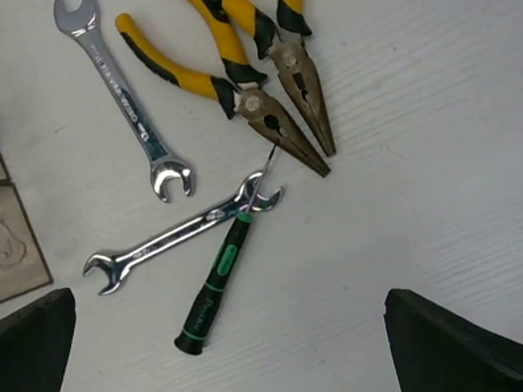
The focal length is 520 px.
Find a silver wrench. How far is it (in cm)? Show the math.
Location: (78, 24)
Edge pixels: (75, 10), (169, 179)
Size in the image = sqrt((169 - 75)^2 + (179 - 10)^2) = 193 px
Real size: about 12.7 cm
Distance = focal length * real size / size in the image = 520 * 12.7 / 193 = 34.2 cm
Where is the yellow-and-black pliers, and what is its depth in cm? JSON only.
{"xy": [241, 95], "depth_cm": 30.6}
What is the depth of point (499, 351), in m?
0.096
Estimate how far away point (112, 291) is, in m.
0.353
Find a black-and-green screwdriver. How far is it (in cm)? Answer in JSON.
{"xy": [198, 324], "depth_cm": 32.4}
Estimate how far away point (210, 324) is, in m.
0.328
